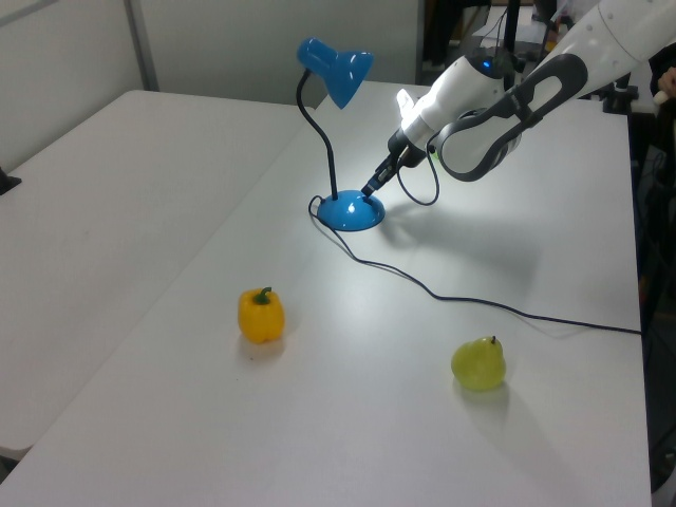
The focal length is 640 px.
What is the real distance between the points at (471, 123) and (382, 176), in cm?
24.6
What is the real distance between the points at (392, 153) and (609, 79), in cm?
39.5
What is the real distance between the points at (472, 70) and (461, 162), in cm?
15.6
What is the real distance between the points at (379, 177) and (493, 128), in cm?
27.7
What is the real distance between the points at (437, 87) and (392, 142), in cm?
14.2
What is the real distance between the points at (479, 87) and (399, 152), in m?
0.20
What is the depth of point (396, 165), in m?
1.20
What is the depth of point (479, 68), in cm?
105.4
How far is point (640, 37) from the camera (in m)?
0.88
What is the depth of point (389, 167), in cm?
120.5
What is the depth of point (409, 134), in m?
1.15
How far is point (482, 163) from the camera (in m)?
1.01
